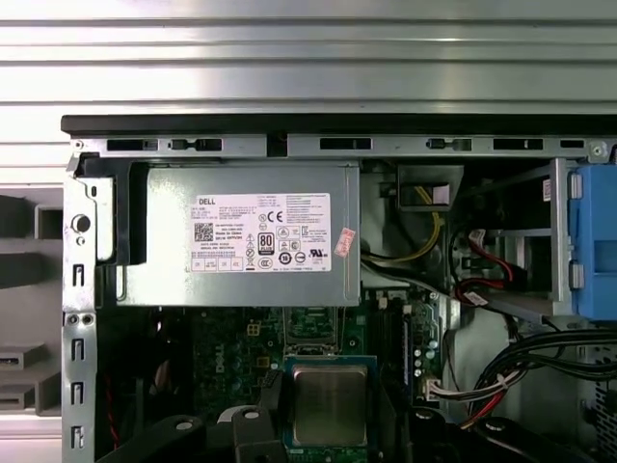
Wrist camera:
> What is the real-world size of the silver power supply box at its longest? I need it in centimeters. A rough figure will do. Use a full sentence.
Based on the photo, the length of the silver power supply box is estimated at 12cm.
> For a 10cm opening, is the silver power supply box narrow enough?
yes
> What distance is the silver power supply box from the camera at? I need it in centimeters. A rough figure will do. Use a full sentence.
In this image, the depth of the silver power supply box is roughly 21cm.
